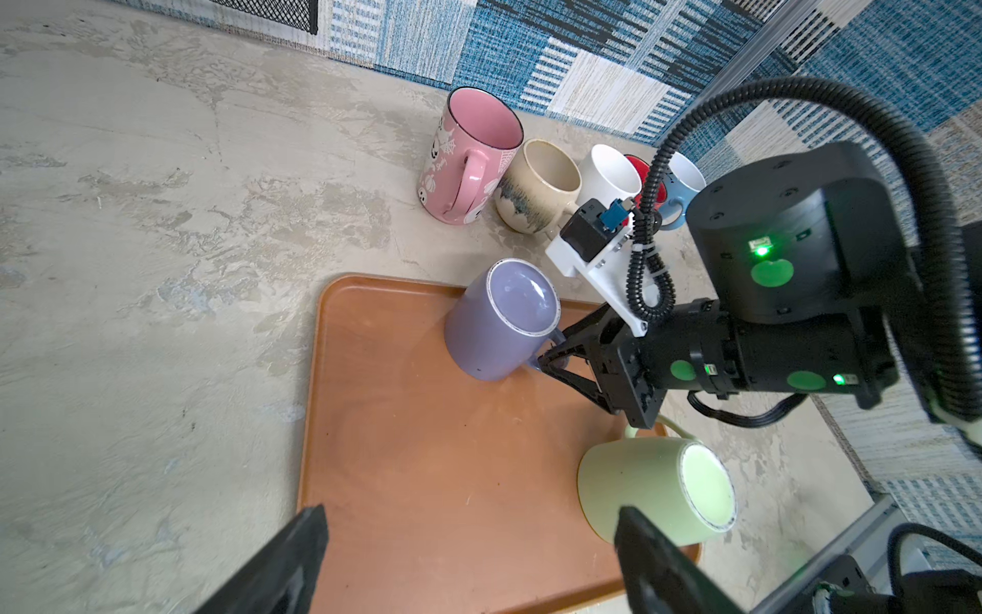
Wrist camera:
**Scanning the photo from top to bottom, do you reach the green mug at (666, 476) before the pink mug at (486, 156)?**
no

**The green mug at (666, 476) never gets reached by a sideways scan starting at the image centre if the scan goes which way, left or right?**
left

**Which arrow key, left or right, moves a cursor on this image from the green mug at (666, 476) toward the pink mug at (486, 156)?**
left

